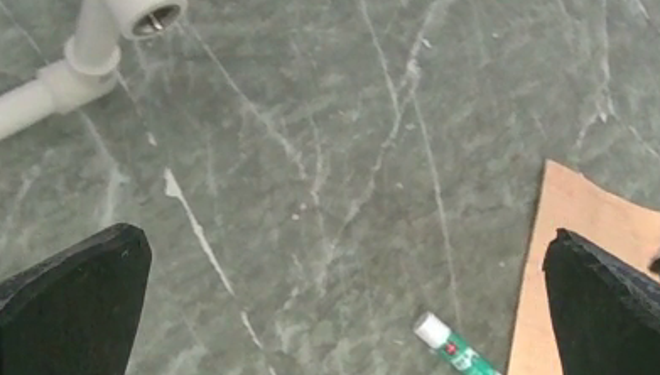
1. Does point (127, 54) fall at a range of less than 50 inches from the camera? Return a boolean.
True
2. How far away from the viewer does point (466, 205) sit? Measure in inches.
About 24 inches from the camera.
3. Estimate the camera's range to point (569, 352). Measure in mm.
Roughly 129 millimetres.
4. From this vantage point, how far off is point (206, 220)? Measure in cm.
The depth is 52 centimetres.
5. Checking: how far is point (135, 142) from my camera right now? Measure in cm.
I'd estimate 52 centimetres.
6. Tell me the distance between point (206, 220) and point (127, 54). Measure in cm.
Approximately 14 centimetres.
